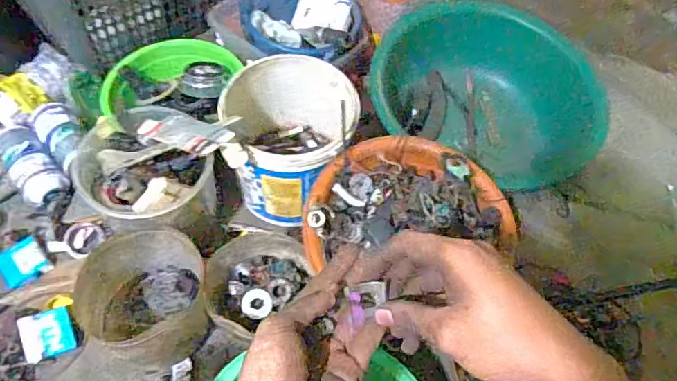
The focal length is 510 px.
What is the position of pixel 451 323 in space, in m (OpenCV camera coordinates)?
(0.072, 0.085, 0.329)

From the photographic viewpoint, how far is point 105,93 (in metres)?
0.818

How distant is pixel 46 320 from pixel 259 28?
0.520m

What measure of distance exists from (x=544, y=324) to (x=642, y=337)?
414 millimetres

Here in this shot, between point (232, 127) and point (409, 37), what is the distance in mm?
372

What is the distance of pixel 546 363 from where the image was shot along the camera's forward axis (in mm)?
300

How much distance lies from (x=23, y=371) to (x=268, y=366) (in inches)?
20.30

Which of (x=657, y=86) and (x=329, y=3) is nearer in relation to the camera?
(x=329, y=3)

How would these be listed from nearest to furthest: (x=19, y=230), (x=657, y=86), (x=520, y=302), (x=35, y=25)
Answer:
(x=520, y=302) < (x=19, y=230) < (x=35, y=25) < (x=657, y=86)

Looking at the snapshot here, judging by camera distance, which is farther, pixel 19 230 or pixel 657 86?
pixel 657 86

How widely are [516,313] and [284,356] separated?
0.473 ft

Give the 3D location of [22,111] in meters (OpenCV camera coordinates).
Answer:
(-0.506, -0.126, 0.824)

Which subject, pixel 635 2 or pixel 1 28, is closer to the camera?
pixel 1 28

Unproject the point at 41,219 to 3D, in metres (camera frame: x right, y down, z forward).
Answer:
(-0.437, 0.043, 0.756)

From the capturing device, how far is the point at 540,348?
0.302 metres

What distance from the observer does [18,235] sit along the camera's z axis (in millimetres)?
751

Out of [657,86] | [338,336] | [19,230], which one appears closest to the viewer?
[338,336]

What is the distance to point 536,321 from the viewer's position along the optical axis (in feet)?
1.012

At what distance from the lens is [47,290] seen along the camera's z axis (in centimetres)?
71.8

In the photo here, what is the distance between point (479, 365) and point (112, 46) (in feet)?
2.543

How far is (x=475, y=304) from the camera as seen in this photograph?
321 millimetres

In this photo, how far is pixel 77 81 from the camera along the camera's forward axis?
869 mm

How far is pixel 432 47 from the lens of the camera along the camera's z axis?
34.14 inches
